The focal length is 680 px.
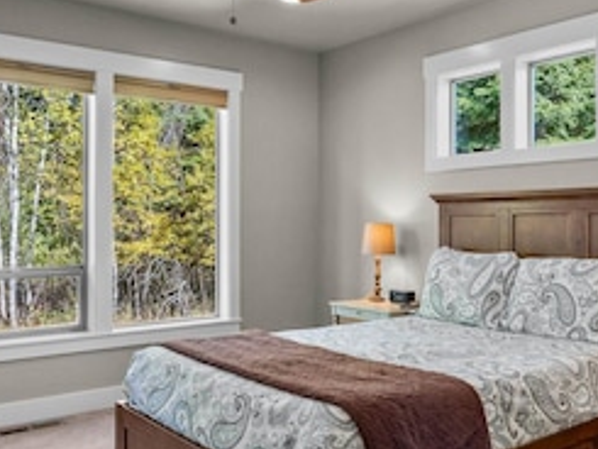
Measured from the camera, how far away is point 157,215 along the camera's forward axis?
17.6 ft

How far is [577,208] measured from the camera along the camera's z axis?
375 cm

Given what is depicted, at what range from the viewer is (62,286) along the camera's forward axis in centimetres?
499

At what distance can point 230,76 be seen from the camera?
5.51m

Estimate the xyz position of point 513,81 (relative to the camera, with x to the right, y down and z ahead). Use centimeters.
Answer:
(143, -94, 427)

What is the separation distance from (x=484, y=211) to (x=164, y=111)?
8.48 ft

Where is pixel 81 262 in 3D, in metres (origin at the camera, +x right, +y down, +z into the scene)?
(-1.47, 0.26, 5.03)

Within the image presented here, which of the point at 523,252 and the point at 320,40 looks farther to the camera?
the point at 320,40

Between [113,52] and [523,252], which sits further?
[113,52]

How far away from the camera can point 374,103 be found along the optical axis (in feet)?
17.9

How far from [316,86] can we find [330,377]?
12.9 ft

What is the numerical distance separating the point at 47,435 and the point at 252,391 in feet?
7.93

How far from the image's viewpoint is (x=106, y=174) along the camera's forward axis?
500cm

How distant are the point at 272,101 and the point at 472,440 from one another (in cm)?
397

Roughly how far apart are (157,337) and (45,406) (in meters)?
0.85

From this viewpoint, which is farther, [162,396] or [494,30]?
[494,30]

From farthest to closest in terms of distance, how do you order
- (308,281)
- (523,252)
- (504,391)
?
(308,281) > (523,252) > (504,391)

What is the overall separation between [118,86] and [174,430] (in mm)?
2944

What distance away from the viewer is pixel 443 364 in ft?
9.26

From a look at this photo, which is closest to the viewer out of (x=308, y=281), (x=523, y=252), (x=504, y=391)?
(x=504, y=391)

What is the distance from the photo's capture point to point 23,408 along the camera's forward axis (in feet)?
15.4

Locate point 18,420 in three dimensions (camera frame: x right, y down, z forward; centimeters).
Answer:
(-175, 125, 468)

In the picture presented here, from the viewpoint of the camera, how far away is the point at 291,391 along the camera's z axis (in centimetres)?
239
